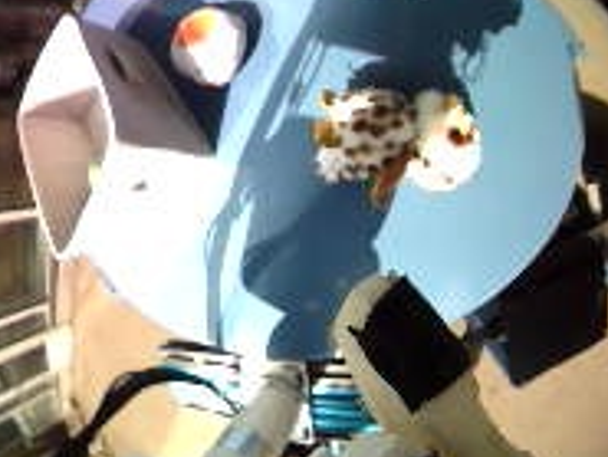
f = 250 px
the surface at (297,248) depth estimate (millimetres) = 320
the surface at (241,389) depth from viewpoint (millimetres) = 402
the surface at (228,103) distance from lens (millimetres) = 326
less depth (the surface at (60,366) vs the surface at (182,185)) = surface at (182,185)
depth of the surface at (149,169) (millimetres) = 252
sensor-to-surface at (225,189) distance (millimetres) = 340
